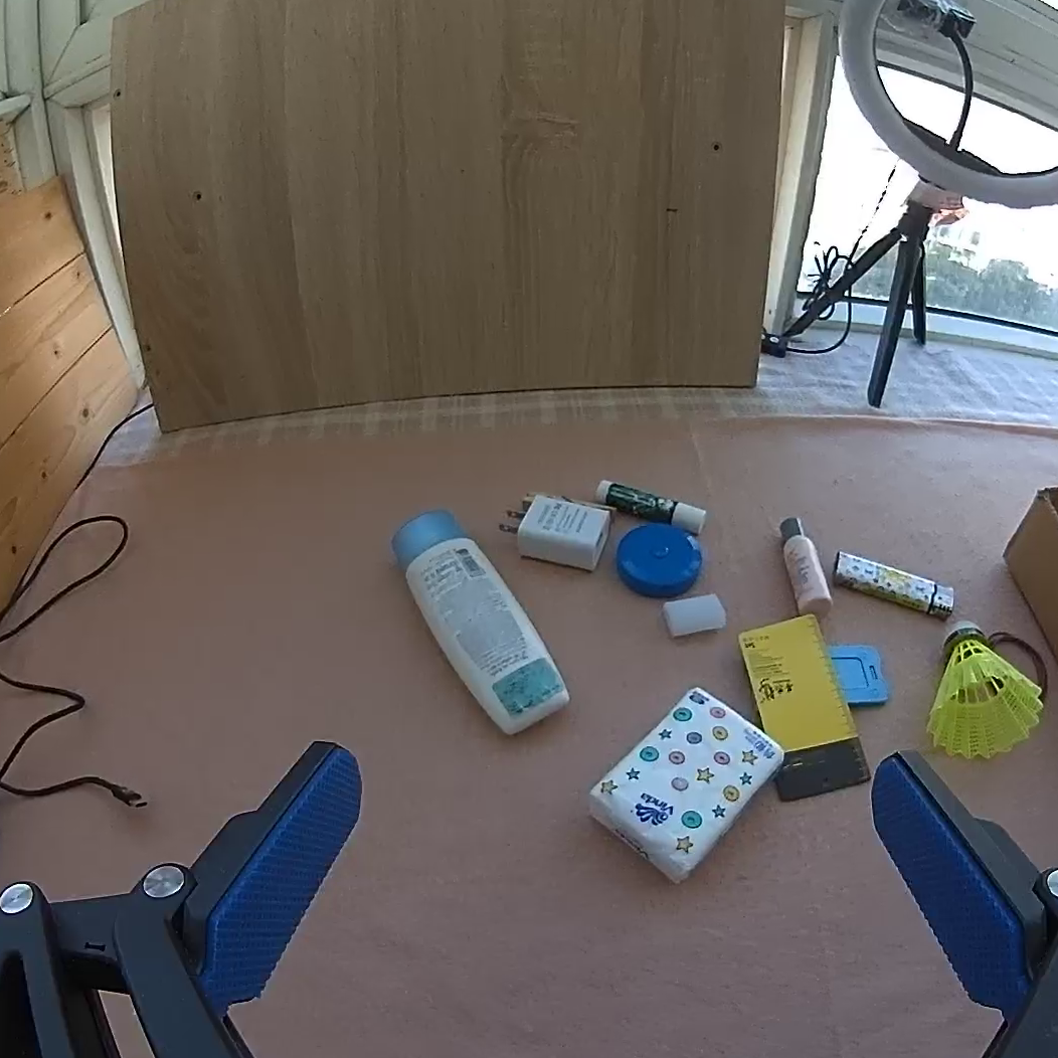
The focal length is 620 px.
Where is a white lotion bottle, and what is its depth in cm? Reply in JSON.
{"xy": [472, 612], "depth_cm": 30.7}
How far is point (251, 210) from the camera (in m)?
0.363
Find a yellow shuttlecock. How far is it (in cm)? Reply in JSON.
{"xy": [986, 708], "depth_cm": 27.0}
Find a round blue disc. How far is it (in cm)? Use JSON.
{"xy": [656, 558], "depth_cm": 35.6}
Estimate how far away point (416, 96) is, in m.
0.338
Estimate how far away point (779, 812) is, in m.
0.268
